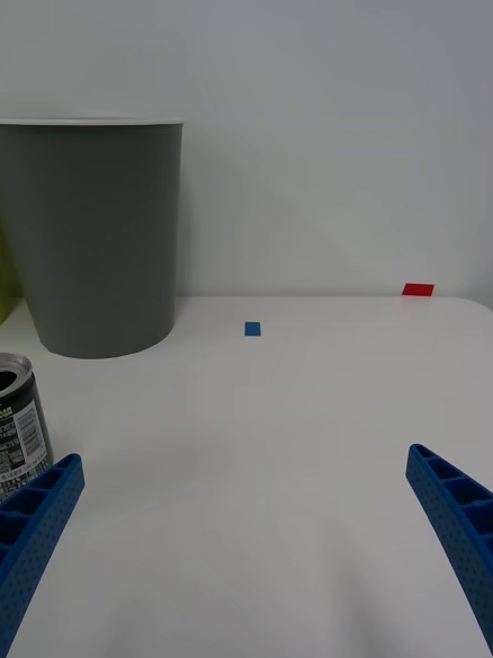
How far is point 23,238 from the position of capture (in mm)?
405

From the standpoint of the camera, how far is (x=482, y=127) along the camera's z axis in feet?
1.78

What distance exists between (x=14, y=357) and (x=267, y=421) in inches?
8.12

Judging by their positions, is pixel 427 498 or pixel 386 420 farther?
pixel 386 420

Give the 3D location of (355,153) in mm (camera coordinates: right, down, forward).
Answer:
(135, -217, 552)

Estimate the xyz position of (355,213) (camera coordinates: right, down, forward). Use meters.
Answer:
(0.144, -0.153, 0.589)

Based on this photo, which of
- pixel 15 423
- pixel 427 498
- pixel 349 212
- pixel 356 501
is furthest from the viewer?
pixel 349 212

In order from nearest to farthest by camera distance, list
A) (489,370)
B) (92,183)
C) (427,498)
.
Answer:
(427,498) → (92,183) → (489,370)

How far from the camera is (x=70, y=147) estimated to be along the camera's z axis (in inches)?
13.94

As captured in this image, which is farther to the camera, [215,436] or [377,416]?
[377,416]

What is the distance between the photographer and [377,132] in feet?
1.77

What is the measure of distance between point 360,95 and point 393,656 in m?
0.54

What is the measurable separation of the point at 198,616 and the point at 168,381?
235mm

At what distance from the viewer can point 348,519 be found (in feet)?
0.95

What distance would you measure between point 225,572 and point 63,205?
0.32m

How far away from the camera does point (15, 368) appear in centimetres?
25.8

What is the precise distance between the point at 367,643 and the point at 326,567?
4.5cm

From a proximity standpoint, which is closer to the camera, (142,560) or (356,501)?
(142,560)

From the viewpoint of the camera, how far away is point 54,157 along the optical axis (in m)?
0.36

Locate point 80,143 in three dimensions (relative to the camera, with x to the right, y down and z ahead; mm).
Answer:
(-133, -149, 354)

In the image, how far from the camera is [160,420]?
1.243 ft

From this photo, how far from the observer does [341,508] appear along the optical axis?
29.8 cm

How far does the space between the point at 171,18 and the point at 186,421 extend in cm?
42.5
